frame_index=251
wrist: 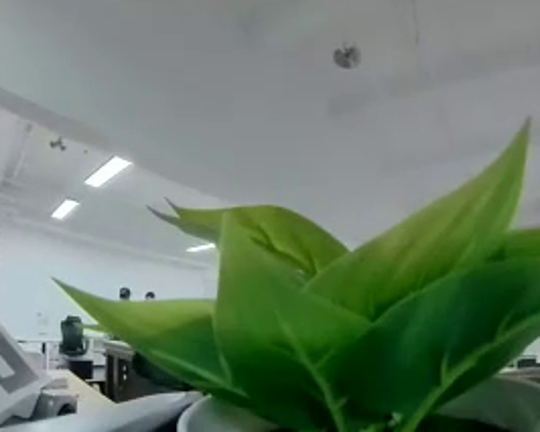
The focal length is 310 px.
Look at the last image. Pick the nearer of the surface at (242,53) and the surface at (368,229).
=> The surface at (242,53).
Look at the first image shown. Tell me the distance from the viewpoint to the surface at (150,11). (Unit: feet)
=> 6.9 feet.
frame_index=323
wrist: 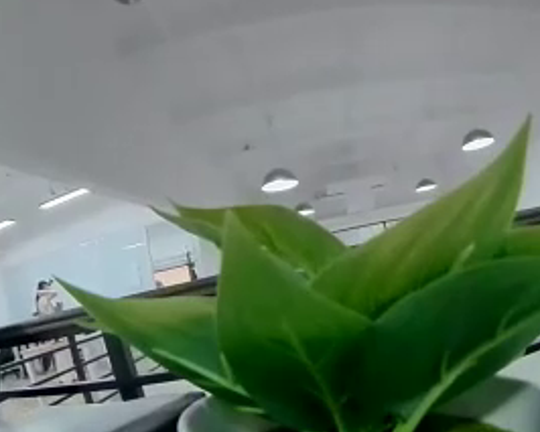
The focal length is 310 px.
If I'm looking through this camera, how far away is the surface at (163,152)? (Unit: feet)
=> 15.8 feet.
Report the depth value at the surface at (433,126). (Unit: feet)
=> 18.4 feet.
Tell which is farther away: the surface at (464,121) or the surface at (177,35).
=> The surface at (464,121).
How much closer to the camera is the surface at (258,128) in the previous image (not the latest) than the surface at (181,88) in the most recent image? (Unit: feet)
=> 4.1 feet.
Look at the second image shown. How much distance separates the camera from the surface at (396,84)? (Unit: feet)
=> 14.6 feet.
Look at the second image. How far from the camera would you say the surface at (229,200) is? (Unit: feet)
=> 24.5 feet.
